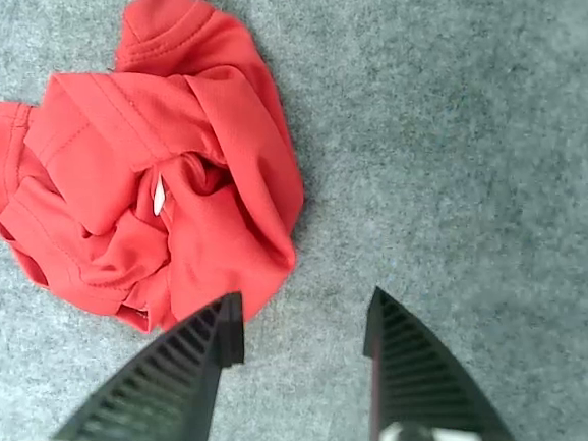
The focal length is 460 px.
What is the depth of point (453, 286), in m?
0.25
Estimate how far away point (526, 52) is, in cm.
23.1
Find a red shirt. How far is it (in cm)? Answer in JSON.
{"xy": [185, 115], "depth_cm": 18.2}
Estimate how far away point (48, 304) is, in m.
0.26
